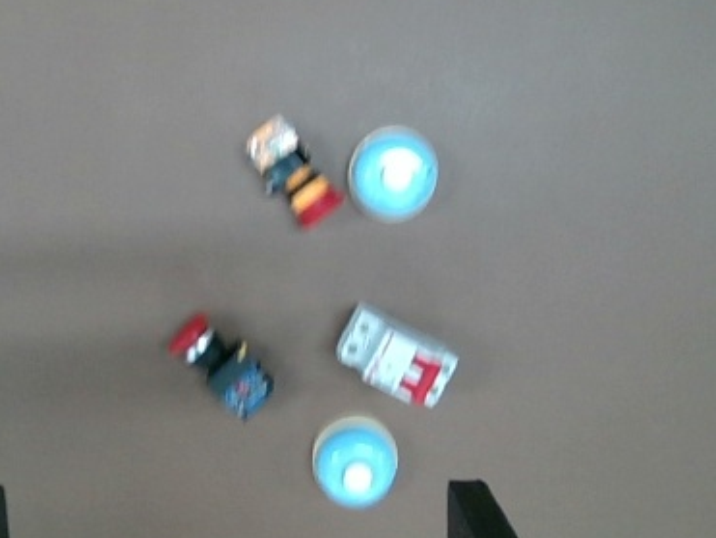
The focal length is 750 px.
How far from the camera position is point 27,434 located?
0.560 metres

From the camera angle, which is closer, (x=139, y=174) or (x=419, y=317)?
(x=139, y=174)

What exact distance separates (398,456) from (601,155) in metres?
0.272

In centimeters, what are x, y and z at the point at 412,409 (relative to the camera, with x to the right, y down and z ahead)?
(3.9, 10.7, 58.3)

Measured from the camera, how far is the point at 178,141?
53.7cm

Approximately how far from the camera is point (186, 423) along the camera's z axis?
56.9cm

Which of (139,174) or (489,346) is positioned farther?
(489,346)

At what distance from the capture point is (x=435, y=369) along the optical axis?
1.674 ft

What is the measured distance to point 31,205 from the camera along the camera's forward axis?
21.04 inches

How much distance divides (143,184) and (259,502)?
0.855 feet

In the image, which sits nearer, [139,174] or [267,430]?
[139,174]

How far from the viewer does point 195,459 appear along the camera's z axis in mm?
575

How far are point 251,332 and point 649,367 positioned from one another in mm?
301

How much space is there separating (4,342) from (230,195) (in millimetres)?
207

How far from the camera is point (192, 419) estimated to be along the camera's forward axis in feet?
1.868

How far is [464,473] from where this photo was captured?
59.4cm

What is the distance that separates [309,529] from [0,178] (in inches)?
14.09

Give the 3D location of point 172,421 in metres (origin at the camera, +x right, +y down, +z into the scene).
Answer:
(-0.143, 0.117, 0.568)

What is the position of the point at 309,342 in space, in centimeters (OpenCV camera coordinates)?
(-3.8, 5.5, 56.9)

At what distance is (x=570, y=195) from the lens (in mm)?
569

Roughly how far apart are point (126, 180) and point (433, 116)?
23.1 centimetres
